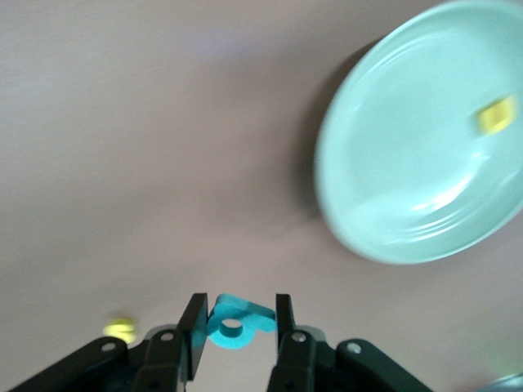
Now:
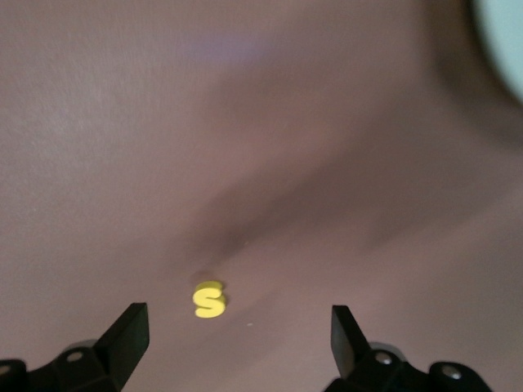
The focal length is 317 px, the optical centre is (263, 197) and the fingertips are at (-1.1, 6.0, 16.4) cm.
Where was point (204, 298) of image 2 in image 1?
[118, 332]
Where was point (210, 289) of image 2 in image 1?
[125, 325]
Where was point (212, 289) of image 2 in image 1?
[126, 325]
